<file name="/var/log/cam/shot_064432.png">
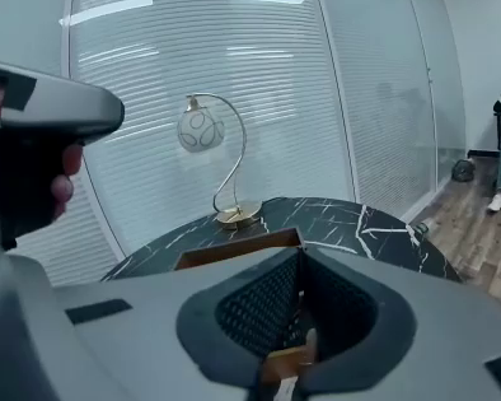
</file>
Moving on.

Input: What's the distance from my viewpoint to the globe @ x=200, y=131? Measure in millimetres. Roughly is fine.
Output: About 478 mm from the camera.
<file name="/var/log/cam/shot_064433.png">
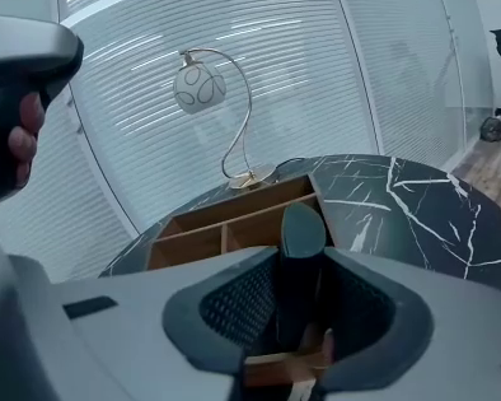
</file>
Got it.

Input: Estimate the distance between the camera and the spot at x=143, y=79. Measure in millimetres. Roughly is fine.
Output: It's 522 mm away.
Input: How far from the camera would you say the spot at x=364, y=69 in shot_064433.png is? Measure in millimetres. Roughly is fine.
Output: The depth is 575 mm.
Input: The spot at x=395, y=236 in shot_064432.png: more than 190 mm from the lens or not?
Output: Yep.
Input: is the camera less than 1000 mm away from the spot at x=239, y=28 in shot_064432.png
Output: Yep.
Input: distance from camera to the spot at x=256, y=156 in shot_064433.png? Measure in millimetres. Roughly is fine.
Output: Estimated at 673 mm.
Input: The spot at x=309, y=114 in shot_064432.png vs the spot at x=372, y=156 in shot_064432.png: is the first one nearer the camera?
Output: Yep.
